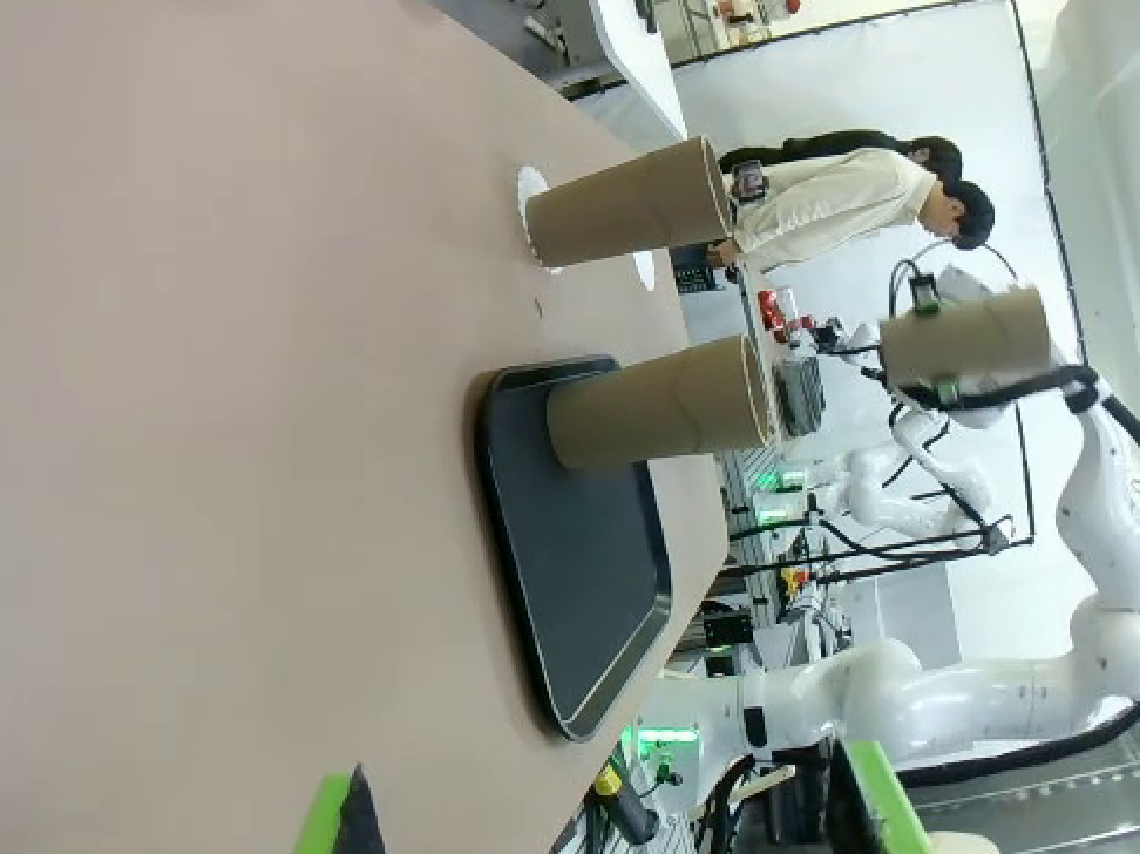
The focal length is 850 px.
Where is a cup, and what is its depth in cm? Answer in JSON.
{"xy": [660, 200], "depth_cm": 63.6}
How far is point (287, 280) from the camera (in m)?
0.369
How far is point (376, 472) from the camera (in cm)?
41.6
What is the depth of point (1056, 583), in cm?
338.0
